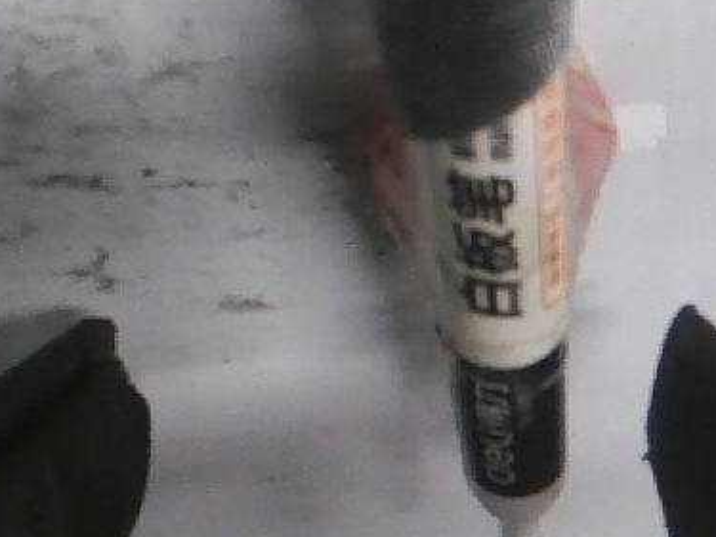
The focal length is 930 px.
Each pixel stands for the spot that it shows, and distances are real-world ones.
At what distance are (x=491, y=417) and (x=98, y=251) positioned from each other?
0.059 metres

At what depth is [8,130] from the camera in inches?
4.63

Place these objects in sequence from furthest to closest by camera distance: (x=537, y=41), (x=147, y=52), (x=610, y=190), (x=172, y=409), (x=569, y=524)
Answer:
1. (x=569, y=524)
2. (x=172, y=409)
3. (x=610, y=190)
4. (x=147, y=52)
5. (x=537, y=41)

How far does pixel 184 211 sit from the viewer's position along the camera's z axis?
5.08 inches

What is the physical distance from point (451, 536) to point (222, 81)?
0.390ft

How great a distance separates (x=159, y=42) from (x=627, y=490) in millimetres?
132

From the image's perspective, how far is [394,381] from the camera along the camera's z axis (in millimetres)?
160

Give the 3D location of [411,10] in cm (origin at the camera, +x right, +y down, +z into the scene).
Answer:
(0.5, -2.3, 8.2)

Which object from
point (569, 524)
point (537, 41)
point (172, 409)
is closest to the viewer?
point (537, 41)

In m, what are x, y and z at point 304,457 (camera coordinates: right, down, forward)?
(-0.009, 0.034, 0.174)

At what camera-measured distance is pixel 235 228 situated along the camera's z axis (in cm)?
13.2

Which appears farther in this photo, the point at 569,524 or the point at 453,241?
the point at 569,524

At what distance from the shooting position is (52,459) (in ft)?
0.326

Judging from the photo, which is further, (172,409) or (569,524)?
(569,524)

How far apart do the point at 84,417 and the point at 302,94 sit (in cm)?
4.5

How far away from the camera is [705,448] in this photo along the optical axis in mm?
103

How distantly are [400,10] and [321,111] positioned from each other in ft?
0.119

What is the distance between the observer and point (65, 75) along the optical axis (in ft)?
0.370

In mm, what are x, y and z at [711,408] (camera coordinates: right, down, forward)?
(38, 15, 102)

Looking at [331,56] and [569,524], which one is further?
[569,524]

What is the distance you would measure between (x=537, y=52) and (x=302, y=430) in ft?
0.329

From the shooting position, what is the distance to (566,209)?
0.322 feet

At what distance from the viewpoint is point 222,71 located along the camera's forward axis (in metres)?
0.113
